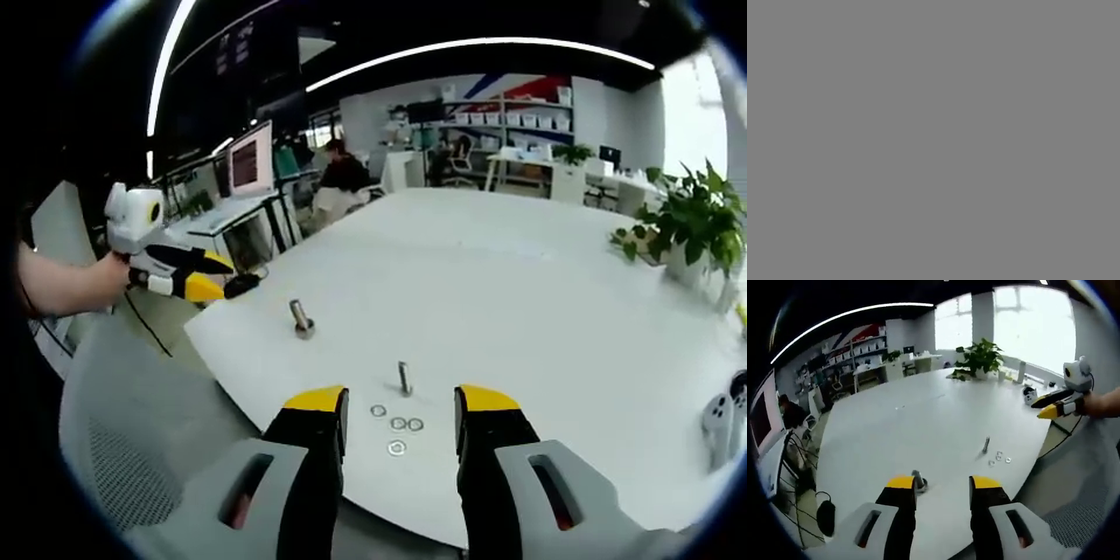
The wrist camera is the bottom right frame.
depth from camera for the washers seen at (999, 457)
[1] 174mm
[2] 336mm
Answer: [2] 336mm
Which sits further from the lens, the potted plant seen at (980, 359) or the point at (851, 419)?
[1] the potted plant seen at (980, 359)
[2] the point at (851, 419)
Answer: [1] the potted plant seen at (980, 359)
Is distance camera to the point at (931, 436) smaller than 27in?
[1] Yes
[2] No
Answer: [1] Yes
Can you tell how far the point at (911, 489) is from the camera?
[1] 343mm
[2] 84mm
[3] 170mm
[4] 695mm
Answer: [2] 84mm
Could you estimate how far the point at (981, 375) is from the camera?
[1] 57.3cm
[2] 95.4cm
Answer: [2] 95.4cm
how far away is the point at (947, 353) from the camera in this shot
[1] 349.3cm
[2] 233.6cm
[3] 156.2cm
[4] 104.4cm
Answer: [1] 349.3cm
